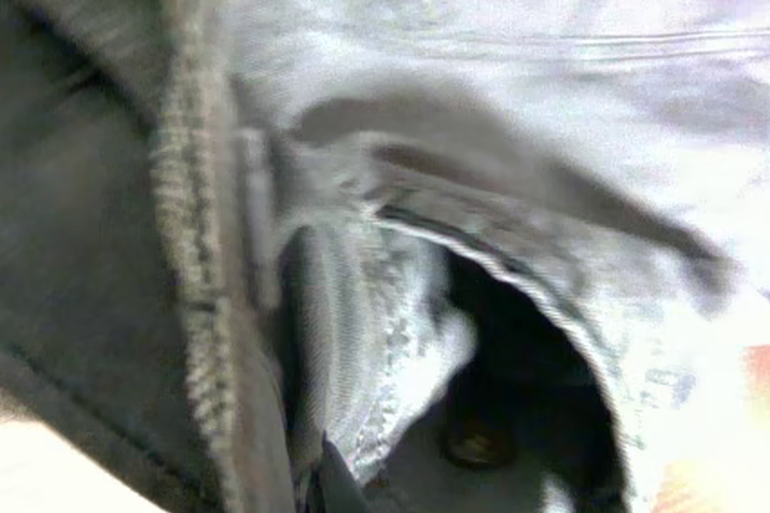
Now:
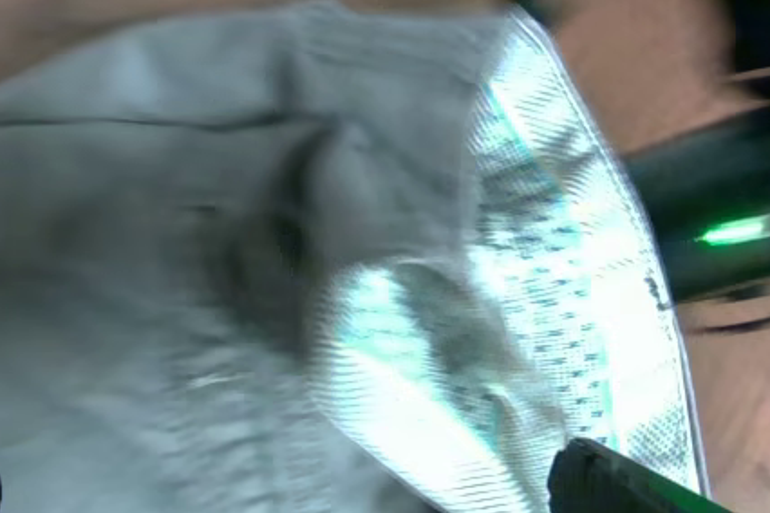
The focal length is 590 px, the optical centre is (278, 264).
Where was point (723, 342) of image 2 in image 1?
out of view
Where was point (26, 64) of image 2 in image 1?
out of view
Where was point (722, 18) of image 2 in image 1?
out of view
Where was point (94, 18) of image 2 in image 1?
out of view
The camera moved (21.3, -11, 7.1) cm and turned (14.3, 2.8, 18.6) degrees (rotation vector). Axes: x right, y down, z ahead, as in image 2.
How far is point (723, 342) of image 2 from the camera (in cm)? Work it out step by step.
Match in image 1: out of view, so can't triangulate
Depth by eye ≈ 41.9 cm
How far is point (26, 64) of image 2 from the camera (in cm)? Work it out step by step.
Match in image 1: out of view, so can't triangulate
Depth by eye ≈ 26.6 cm
